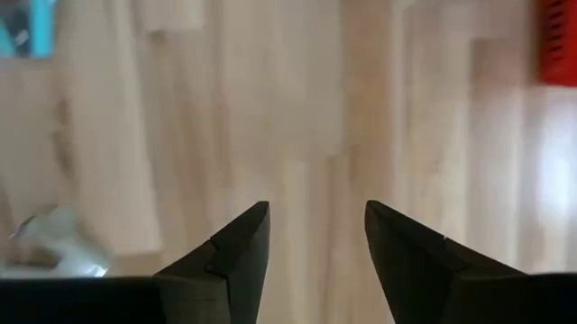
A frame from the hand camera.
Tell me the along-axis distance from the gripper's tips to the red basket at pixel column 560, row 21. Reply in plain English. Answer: About 11.5 centimeters, forward only.
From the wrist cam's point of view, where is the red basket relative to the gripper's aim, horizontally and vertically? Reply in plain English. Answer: That's 16.4 centimeters to the right and 7.6 centimeters up.
